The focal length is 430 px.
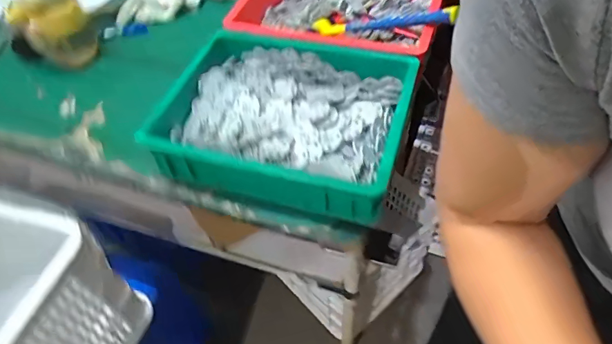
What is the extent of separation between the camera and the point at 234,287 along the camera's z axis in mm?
1178

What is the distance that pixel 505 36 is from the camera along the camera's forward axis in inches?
7.59

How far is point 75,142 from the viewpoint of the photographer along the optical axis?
0.730 meters

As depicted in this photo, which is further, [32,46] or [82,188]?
[82,188]

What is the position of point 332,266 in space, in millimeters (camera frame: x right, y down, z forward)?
(48, 170, 771)

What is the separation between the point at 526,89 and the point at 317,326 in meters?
1.118

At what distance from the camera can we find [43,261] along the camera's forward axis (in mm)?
882

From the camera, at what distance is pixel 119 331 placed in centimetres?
83.9

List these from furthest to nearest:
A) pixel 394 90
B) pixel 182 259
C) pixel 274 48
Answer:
pixel 182 259 → pixel 274 48 → pixel 394 90

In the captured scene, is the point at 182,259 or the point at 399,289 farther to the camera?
the point at 399,289

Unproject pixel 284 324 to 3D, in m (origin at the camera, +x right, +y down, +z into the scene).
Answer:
(-0.060, 0.432, 1.210)

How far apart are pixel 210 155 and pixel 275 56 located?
0.815 ft

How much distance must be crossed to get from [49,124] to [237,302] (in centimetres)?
65.1

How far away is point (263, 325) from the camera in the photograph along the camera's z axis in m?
1.206

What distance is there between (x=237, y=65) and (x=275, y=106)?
4.96 inches

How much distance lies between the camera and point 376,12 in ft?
2.697

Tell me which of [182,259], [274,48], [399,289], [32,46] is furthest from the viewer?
[399,289]

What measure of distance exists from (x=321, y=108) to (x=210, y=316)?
2.533ft

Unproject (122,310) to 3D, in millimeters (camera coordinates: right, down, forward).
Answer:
(-357, 269, 829)

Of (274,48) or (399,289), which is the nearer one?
(274,48)

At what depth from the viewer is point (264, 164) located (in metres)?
0.551

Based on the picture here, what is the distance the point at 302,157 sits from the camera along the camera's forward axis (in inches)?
22.44

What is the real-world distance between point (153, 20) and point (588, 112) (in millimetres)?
1073
